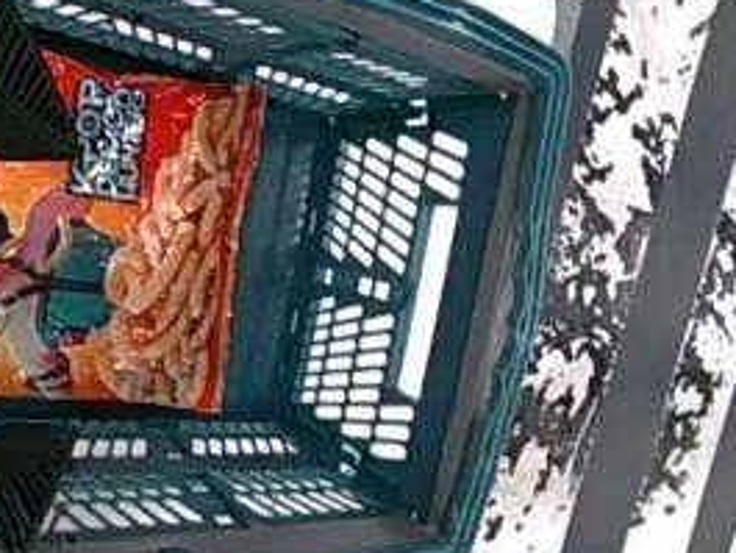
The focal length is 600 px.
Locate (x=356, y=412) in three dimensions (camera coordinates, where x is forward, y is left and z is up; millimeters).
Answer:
(312, 7, -70)

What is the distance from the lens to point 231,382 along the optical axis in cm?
34.5

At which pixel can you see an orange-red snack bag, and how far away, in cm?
[15, 259], 23.9 cm

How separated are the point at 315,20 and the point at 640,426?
2.092 meters

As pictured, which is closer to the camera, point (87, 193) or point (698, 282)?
point (87, 193)

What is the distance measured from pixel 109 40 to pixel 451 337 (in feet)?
0.682

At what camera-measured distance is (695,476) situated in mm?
2280

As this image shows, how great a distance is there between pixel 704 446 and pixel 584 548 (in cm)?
64.1

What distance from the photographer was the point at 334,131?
0.360 m

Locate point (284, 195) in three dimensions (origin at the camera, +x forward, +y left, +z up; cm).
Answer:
(35.7, 5.1, 4.8)

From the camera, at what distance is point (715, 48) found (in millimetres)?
1929

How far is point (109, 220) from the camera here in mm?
261

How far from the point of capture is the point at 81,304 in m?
0.258

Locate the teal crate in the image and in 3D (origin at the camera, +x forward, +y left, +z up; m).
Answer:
(512, 307), at (0.244, -0.055, -0.012)

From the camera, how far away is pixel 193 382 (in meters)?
0.304

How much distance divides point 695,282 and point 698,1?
32.78 inches

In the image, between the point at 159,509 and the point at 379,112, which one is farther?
the point at 379,112

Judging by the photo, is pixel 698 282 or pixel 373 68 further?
pixel 698 282

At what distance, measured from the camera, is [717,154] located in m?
2.028
